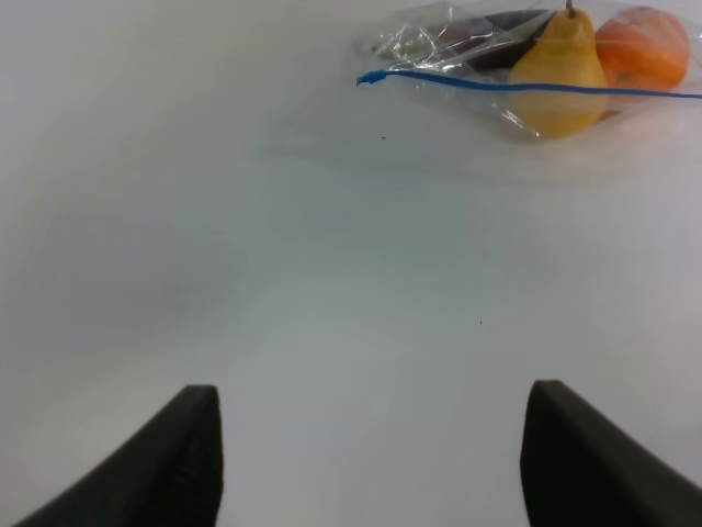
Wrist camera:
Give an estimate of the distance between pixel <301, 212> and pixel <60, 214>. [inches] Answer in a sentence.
The Euclidean distance from pixel <301, 212> to pixel <60, 214> measures 5.7 inches.

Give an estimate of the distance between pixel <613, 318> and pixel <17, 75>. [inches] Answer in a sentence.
The Euclidean distance from pixel <613, 318> to pixel <17, 75> measures 17.2 inches.

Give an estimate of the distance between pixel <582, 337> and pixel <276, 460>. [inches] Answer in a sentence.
The Euclidean distance from pixel <582, 337> to pixel <276, 460> measures 7.3 inches.

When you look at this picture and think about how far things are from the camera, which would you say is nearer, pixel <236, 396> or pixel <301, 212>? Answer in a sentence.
Pixel <236, 396> and pixel <301, 212> differ in depth, and the closer of them is pixel <236, 396>.

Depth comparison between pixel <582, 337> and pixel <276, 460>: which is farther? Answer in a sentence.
Of pixel <582, 337> and pixel <276, 460>, the one sitting further away is pixel <582, 337>.

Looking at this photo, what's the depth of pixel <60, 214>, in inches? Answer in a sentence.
The range from the camera to pixel <60, 214> is 16.0 inches.

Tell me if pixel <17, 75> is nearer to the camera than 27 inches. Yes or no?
yes

